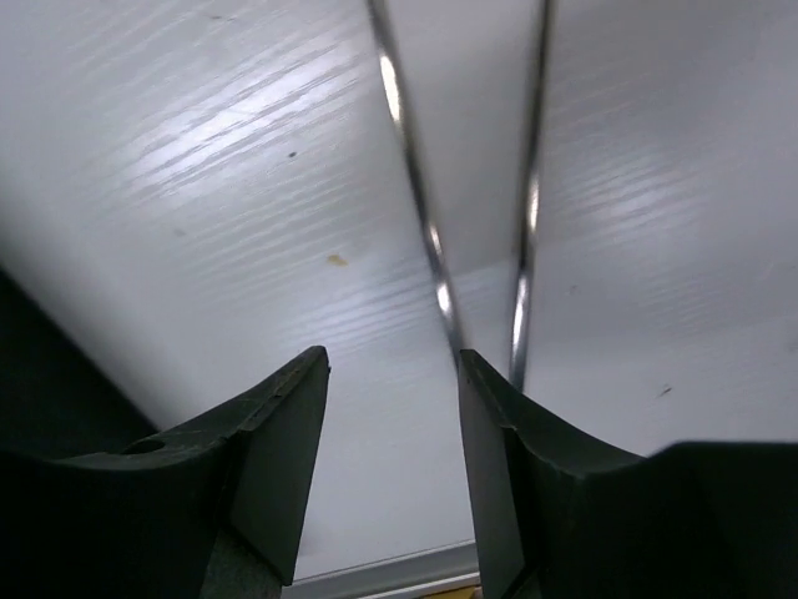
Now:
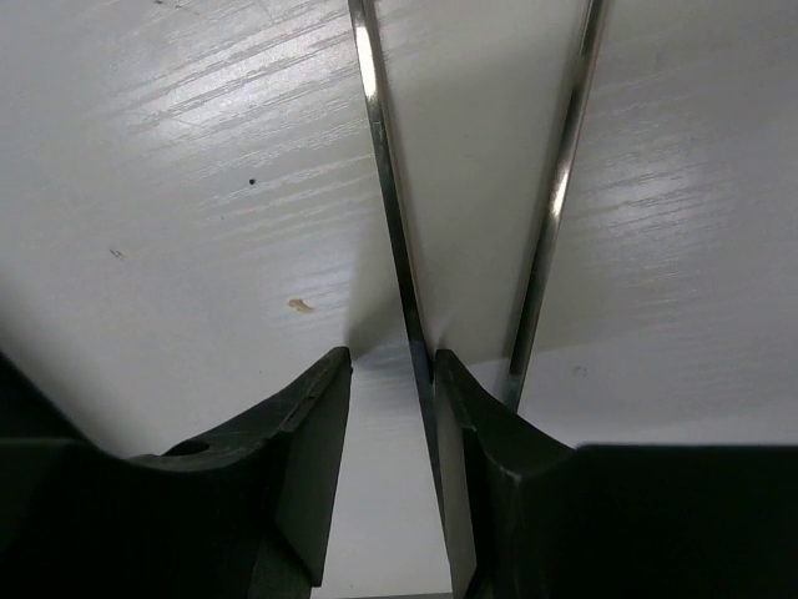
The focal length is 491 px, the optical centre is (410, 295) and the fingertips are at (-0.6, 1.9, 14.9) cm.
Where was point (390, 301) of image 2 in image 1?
[414, 247]
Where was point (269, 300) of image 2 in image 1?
[310, 257]
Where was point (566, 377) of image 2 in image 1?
[564, 296]
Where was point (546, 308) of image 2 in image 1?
[541, 238]
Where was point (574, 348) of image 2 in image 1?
[567, 268]
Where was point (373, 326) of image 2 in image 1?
[400, 271]
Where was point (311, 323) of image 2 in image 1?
[347, 275]
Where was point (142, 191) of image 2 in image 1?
[202, 174]
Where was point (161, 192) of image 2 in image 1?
[217, 173]
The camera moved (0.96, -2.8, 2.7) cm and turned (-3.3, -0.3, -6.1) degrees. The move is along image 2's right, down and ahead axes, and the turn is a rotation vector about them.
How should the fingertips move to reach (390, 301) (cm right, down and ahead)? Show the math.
Match in image 1: (414, 247)
Lens distortion: small
Corrected for the turn = (414, 247) rotated by (3.3, 0.3, 6.1) degrees = (423, 219)
Disparity in y = 219 − 301 = -82 px
Pixels from centre = 219 − 295 = -76 px
Depth = (focal length × move down − pixels from centre × move ahead) / disparity = (491 × (-2.8) − (-76) × 2.7) / (-82) = (-1374.8 − (-205.2)) / (-82) = -1169.6 / (-82) = 14.3 cm
Right of the camera = (x − centre x) × depth / focal length = (390 − 410) × 14.3 / 491 = -0.6 cm
Down from the camera = (y − centre y) × depth / focal length = (301 − 295) × 14.3 / 491 = 0.2 cm
From the fingertips = (right, down, depth) − fingertips = (-0.6, 0.2, 14.3) − (-0.6, 1.9, 14.9) = (0.0, -1.7, -0.6) cm
Is that point where the fingertips would close? maybe
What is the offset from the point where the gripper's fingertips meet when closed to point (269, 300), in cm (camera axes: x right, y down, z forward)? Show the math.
Match in image 1: (310, 257)
Lens distortion: small
Corrected for the turn = (310, 257) rotated by (3.3, 0.3, 6.1) degrees = (318, 218)
Disparity in y = 218 − 300 = -82 px
Pixels from centre = 218 − 295 = -77 px
Depth = (focal length × move down − pixels from centre × move ahead) / disparity = (491 × (-2.8) − (-77) × 2.7) / (-82) = (-1374.8 − (-207.9)) / (-82) = -1166.9 / (-82) = 14.2 cm
Right of the camera = (x − centre x) × depth / focal length = (269 − 410) × 14.2 / 491 = -4.1 cm
Down from the camera = (y − centre y) × depth / focal length = (300 − 295) × 14.2 / 491 = 0.1 cm
From the fingertips = (right, down, depth) − fingertips = (-4.1, 0.1, 14.2) − (-0.6, 1.9, 14.9) = (-3.5, -1.8, -0.7) cm
Is that point where the fingertips would close? maybe
